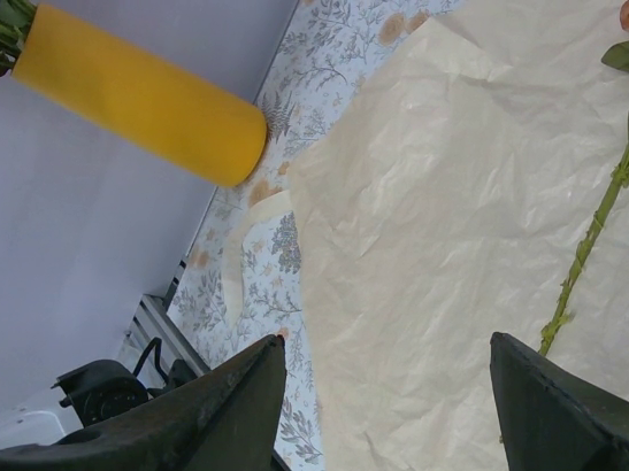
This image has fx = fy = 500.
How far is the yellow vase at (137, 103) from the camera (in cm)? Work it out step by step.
True size ≈ 10.1 cm
Endpoints: (122, 135), (160, 58)
Size in pixels = √((160 − 122)² + (135 − 58)²) = 86 px
Distance = focal length × true size ÷ size in pixels = 500 × 10.1 ÷ 86 = 58.7 cm
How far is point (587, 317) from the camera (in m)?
0.33
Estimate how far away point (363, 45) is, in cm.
58.3
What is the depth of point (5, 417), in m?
0.48
